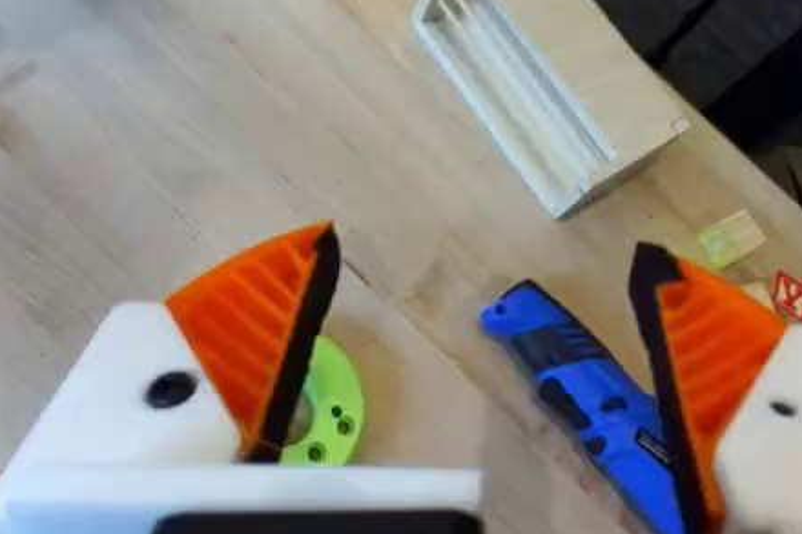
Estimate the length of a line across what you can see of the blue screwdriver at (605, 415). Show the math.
True span ≈ 4.5 cm
Endpoints: (578, 438), (638, 388)
Span in the image = √((638 - 578)² + (438 - 388)²) = 78 px
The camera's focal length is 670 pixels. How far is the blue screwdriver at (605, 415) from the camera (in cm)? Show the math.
Distance from the camera = focal length × true span / span in the image = 670 × 4.5 / 78 = 38.7 cm
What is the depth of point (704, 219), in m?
0.516
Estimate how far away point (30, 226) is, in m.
0.349
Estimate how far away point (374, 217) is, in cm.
42.0
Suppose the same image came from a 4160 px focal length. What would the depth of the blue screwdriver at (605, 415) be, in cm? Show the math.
Distance from the camera = focal length × true span / span in the image = 4160 × 4.5 / 78 = 240.0 cm
